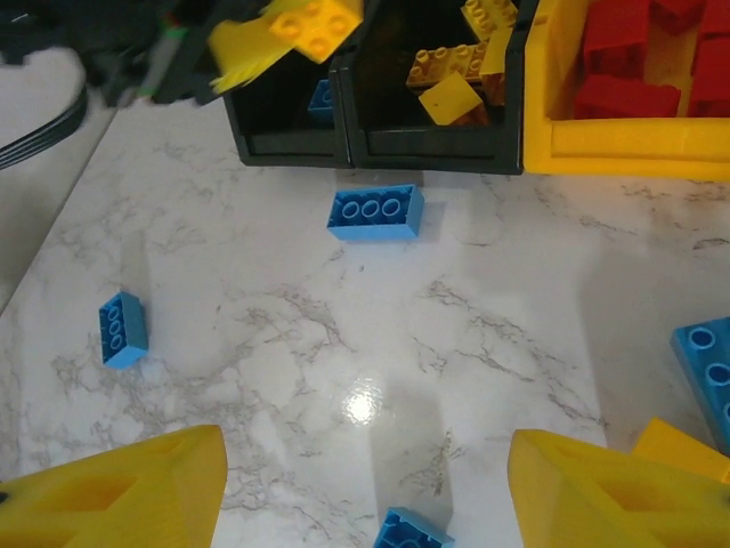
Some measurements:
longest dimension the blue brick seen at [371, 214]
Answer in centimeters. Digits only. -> 6.7
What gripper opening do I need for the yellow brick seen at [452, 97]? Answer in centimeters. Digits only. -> 3.0
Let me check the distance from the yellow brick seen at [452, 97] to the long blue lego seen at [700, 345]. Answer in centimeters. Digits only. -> 20.2
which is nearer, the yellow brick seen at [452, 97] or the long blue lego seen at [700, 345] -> long blue lego
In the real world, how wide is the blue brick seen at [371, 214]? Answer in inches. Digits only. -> 1.5
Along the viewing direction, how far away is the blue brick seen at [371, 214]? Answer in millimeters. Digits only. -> 317
